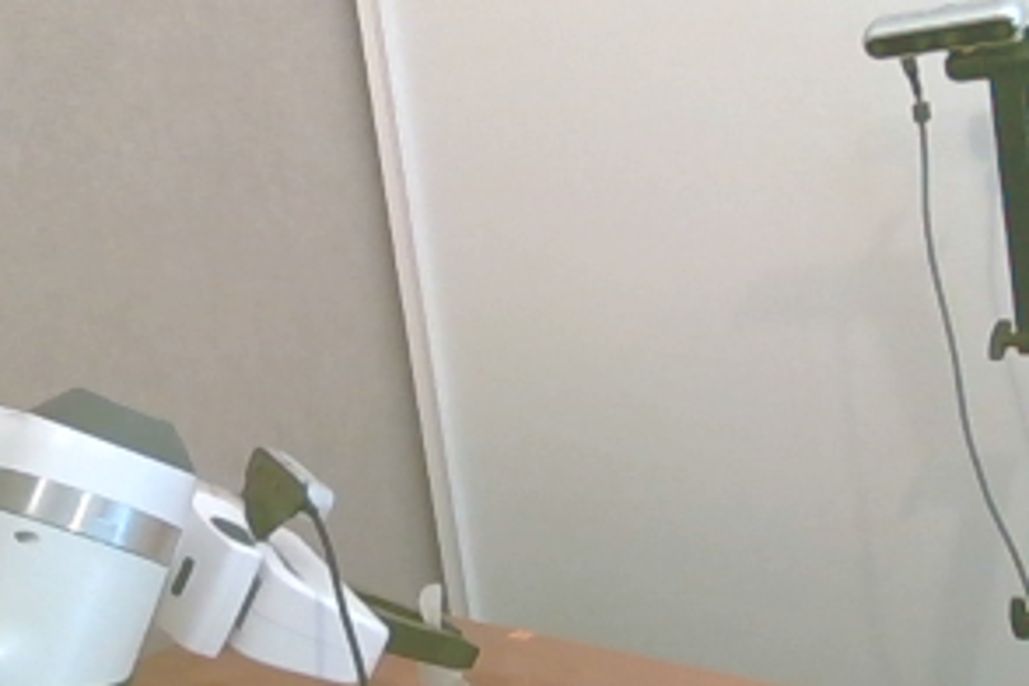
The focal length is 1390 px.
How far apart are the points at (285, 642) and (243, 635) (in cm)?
2.3
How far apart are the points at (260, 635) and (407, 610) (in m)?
0.156
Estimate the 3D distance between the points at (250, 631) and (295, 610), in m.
0.027
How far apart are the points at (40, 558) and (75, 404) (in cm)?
7.7
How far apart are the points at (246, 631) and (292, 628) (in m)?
0.024
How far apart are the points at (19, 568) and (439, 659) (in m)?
0.297
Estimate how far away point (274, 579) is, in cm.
73.5
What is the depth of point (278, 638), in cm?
73.5
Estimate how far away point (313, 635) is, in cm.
73.9
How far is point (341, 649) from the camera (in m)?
0.744
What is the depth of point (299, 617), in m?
0.735
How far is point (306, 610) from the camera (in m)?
0.736
